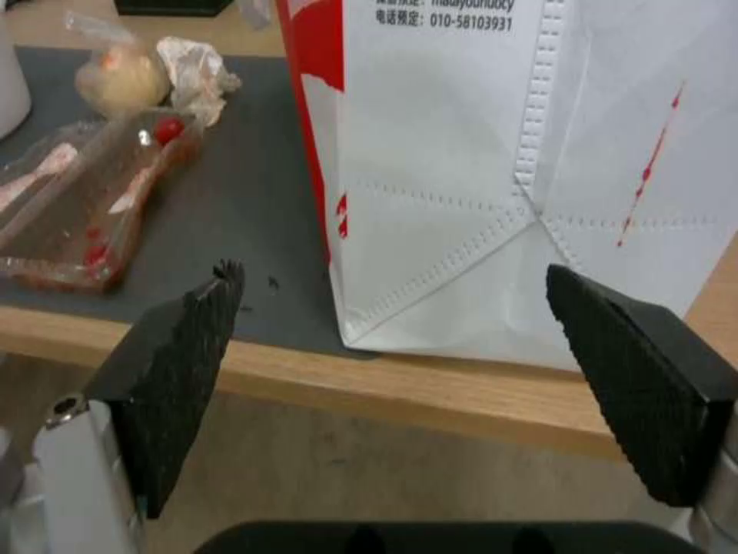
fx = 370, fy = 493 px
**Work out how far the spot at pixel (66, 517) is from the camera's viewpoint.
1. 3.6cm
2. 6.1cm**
2. 6.1cm

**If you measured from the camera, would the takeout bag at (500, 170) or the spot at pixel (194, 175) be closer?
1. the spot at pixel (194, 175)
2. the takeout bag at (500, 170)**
2. the takeout bag at (500, 170)

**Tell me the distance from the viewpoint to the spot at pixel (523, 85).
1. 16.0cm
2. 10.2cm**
1. 16.0cm

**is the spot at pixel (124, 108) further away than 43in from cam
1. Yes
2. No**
2. No

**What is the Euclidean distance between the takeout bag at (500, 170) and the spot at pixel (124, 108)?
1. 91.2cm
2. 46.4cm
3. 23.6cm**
2. 46.4cm

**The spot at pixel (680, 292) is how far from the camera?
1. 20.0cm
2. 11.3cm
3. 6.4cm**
1. 20.0cm

